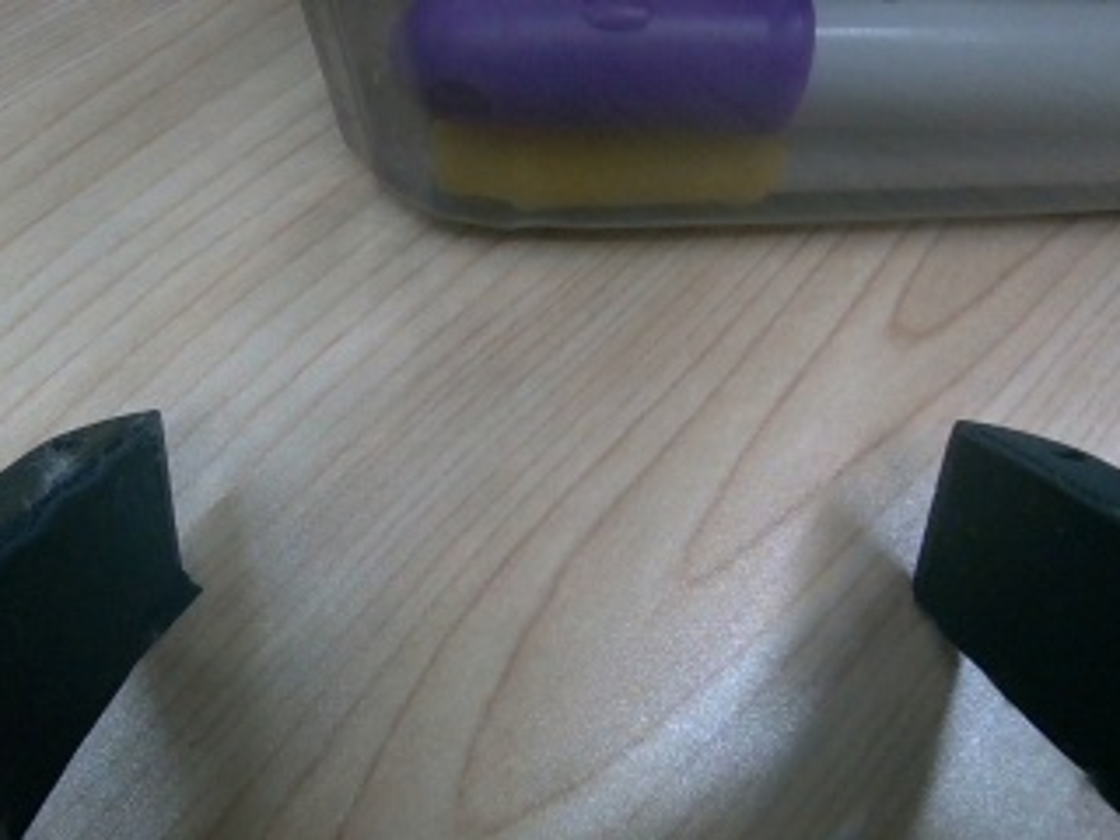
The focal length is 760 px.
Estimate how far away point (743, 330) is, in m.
0.114
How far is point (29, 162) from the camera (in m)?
0.125
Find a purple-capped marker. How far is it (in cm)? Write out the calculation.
Location: (516, 61)
Edges: (404, 66), (810, 66)
Size in pixels = 810 - 404 = 406 px
Physical size ≈ 4.7 cm
Distance from the camera = focal length × physical size / size in pixels = 760 × 4.7 / 406 = 8.8 cm
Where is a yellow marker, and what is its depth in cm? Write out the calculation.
Location: (530, 166)
Edges: (434, 164), (777, 178)
Size in pixels = √((777 - 434)² + (178 - 164)²) = 343 px
Physical size ≈ 4.9 cm
Distance from the camera = focal length × physical size / size in pixels = 760 × 4.9 / 343 = 10.9 cm
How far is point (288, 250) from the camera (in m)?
0.118
